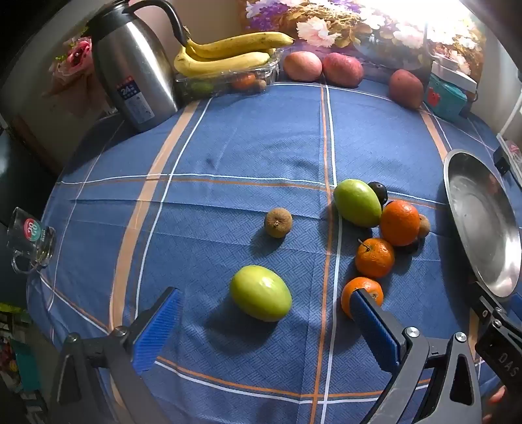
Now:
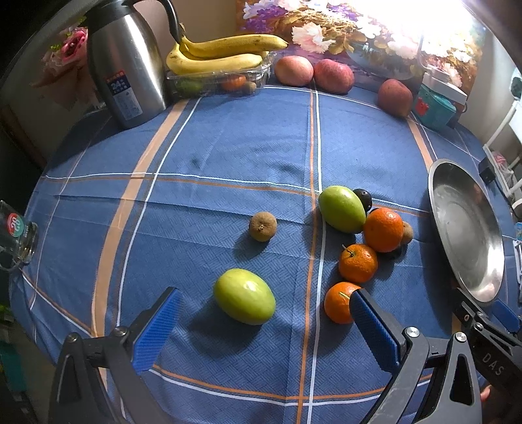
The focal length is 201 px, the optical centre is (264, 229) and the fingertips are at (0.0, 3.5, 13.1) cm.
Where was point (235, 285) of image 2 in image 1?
[251, 282]
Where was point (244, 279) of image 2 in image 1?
[260, 276]
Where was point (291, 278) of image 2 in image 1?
[308, 274]
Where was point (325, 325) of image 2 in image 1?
[341, 322]
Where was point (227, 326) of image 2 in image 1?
[243, 323]
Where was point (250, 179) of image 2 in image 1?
[264, 176]
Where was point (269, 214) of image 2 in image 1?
[285, 210]
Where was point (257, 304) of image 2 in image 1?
[272, 300]
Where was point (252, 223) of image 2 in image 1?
[267, 219]
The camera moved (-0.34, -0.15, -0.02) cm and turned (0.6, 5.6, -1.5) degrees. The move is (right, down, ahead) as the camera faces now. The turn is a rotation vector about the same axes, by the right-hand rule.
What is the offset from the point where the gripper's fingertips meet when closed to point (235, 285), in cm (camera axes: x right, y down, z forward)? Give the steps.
In image 1: (251, 282)
Lens distortion: small
Corrected for the turn = (251, 282) rotated by (-0.6, -5.6, 1.5) degrees = (230, 284)
Disparity in x = 230 − 235 = -5 px, too small to triangulate
Depth ≈ 14.2 cm
Right of the camera ≈ -2.1 cm
Down from the camera ≈ 4.1 cm
From the fingertips = (right, down, depth) − fingertips = (-2.1, 4.1, 14.2) − (0.0, 3.5, 13.1) = (-2.1, 0.6, 1.1) cm
Would the fingertips close on that exact spot? maybe
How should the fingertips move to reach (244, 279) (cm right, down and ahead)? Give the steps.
In image 1: (260, 276)
Lens distortion: small
Corrected for the turn = (260, 276) rotated by (-0.6, -5.6, 1.5) degrees = (239, 278)
Disparity in x = 239 − 244 = -5 px, too small to triangulate
Depth ≈ 14.6 cm
Right of the camera = (x − centre x) × depth ÷ focal length = (244 − 264) × 14.6 ÷ 201 = -1.5 cm
Down from the camera = (y − centre y) × depth ÷ focal length = (279 − 229) × 14.6 ÷ 201 = 3.6 cm
From the fingertips = (right, down, depth) − fingertips = (-1.5, 3.6, 14.6) − (0.0, 3.5, 13.1) = (-1.5, 0.1, 1.5) cm
Would the fingertips close on that exact spot? maybe
